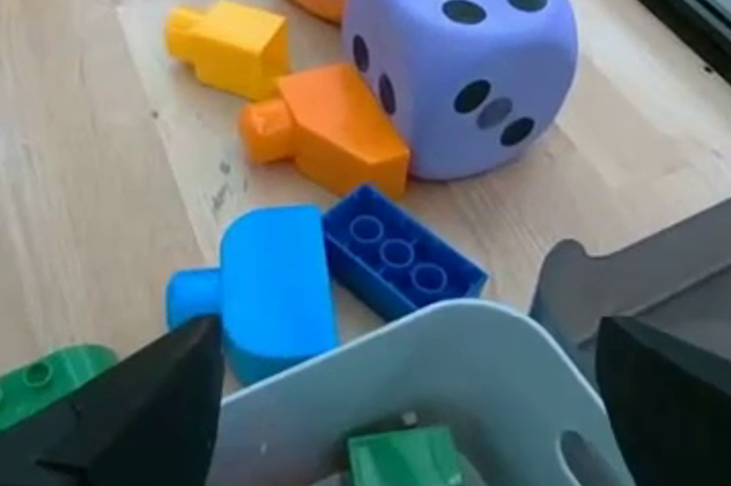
Query: For someone facing the camera, would it be right to tell them the plastic block at (397, 266) is on their right compared to the blue block at (264, 288)?
Result: No.
Query: When packing items in order from the camera's right side to its left side, would the gripper be packed before the green block at (37, 382)?
Result: Yes.
Query: To make space for a caption beside the green block at (37, 382), away from the plastic block at (397, 266), should the image be padded on the right or left edge?
Result: Left.
